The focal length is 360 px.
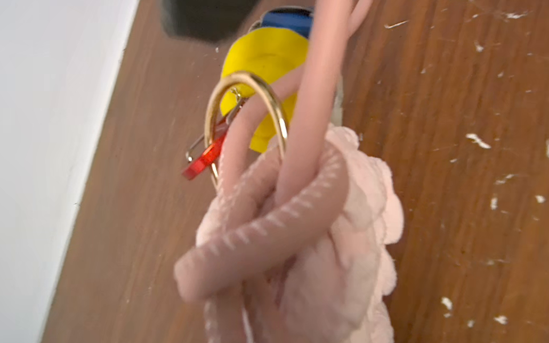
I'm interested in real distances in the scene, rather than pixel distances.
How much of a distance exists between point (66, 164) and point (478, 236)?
1.655 feet

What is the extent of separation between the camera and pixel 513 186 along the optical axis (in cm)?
17.5

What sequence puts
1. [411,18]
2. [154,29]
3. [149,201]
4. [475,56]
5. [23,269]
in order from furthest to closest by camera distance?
[23,269], [154,29], [149,201], [411,18], [475,56]

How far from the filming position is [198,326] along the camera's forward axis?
0.296 m

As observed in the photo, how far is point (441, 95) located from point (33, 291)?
0.571m

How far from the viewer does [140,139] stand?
0.409 metres

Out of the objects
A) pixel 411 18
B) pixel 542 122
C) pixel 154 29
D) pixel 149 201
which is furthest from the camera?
pixel 154 29

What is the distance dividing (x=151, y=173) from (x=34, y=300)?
11.62 inches

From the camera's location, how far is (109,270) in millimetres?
395

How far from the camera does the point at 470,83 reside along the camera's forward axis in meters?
0.195

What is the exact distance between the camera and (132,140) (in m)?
0.422

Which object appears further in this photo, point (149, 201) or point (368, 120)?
point (149, 201)

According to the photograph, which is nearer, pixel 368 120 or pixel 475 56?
pixel 475 56

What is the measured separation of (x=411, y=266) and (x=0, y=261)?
54.0 centimetres

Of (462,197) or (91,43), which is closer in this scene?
(462,197)

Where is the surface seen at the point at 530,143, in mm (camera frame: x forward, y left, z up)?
(173, -124, 14)

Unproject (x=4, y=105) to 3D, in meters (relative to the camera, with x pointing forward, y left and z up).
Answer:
(0.435, 0.335, 0.078)

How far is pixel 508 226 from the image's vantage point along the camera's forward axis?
0.174 meters

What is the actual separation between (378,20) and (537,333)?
0.183 m

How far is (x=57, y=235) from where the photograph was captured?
19.70 inches

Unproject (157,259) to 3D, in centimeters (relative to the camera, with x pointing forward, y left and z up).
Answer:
(34.4, 11.0, -7.6)

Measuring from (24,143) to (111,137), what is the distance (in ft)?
0.375

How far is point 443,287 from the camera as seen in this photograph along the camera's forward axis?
7.42 inches
